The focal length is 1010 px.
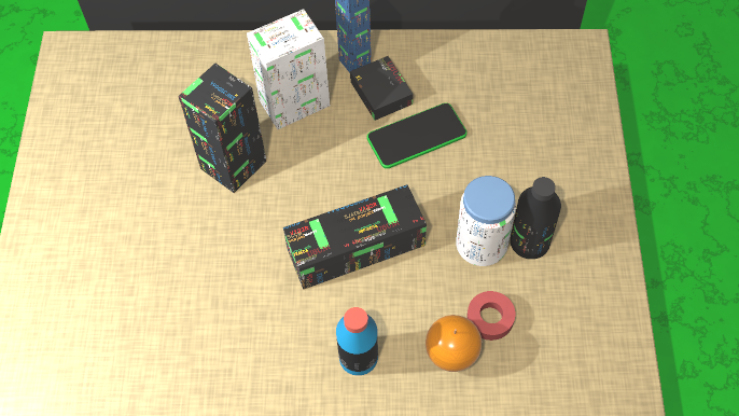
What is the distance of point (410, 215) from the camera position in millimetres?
1410

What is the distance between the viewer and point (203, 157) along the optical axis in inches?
58.58

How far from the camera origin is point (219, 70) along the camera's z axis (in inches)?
54.75

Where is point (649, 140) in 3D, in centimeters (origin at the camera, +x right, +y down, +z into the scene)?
(68.7, -16.5, 245.2)

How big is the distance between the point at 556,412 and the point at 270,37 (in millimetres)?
655

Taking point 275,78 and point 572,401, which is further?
point 275,78

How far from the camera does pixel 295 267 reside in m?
1.428

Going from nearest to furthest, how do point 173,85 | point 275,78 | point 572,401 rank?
point 572,401 < point 275,78 < point 173,85

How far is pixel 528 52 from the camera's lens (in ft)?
5.363

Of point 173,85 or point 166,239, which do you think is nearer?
point 166,239

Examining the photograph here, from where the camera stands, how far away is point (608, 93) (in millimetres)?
1591

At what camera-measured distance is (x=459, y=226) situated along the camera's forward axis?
4.584ft

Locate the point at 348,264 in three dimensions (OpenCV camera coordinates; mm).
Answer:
(-29, 79, 1418)

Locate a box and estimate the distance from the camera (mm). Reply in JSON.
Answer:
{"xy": [356, 236], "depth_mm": 1395}

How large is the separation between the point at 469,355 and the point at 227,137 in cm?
44.4

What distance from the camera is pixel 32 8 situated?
269.3 cm

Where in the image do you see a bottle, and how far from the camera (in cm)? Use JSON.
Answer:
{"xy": [535, 219], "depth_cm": 135.2}

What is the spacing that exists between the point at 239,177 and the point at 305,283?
19.9 cm

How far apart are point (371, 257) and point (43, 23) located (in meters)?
1.606
